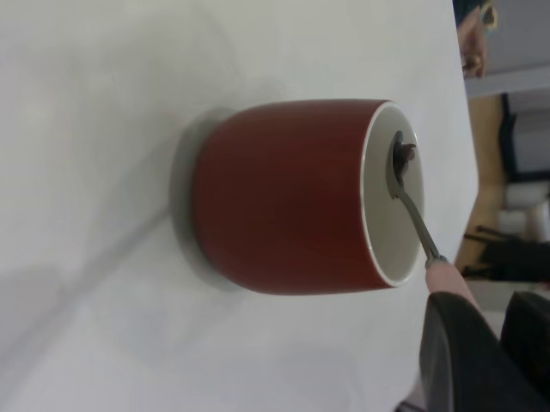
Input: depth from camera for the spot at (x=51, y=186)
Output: 195 mm.
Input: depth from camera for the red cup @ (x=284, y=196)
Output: 217 mm.
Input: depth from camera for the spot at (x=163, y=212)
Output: 242 mm.
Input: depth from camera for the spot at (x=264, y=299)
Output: 308 mm.
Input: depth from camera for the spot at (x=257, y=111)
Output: 246 mm.
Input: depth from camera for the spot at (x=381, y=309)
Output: 464 mm.
